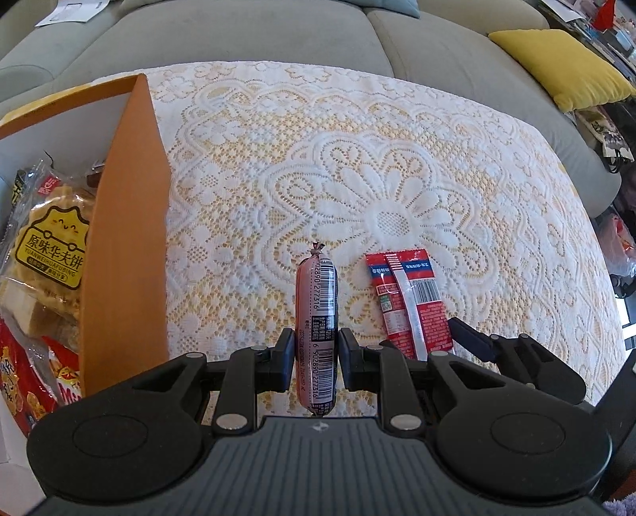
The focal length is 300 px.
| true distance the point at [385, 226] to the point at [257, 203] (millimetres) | 118 |
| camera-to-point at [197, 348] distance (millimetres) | 197 |
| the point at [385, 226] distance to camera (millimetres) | 270 |
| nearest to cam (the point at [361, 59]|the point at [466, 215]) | point at [466, 215] |
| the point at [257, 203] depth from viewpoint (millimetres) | 256 |
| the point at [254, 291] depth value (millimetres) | 224 |
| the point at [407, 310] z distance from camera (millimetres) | 226 |
